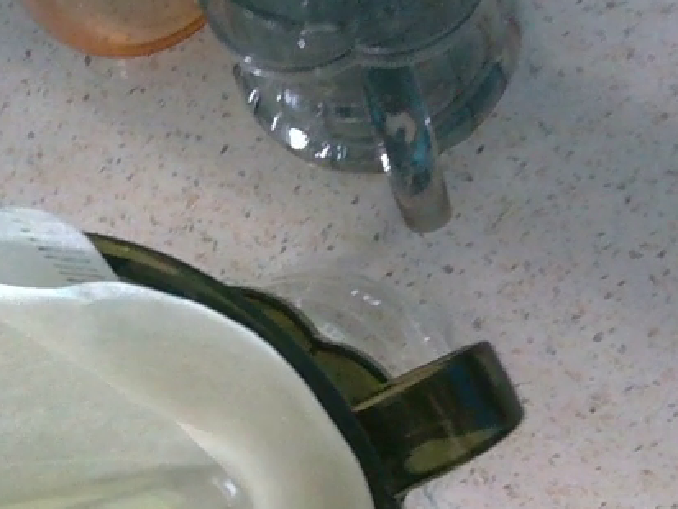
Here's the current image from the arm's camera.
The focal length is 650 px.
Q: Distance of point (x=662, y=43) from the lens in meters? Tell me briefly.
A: Point (x=662, y=43) has a depth from the camera of 0.244 m.
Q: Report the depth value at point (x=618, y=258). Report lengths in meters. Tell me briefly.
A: The z-distance from the camera to point (x=618, y=258) is 0.238 m.
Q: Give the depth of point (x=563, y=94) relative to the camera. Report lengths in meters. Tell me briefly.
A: The depth of point (x=563, y=94) is 0.249 m.
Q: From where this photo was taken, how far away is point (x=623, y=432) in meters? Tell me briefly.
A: From the viewpoint of this photo, point (x=623, y=432) is 0.230 m away.
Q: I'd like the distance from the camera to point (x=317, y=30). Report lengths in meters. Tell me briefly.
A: From the lens, point (x=317, y=30) is about 0.164 m away.
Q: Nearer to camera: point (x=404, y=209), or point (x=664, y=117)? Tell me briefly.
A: Of point (x=404, y=209) and point (x=664, y=117), the lower depth value goes to point (x=404, y=209).
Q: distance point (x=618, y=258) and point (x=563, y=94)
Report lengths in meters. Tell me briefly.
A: As the crow flies, point (x=618, y=258) to point (x=563, y=94) is 0.067 m.
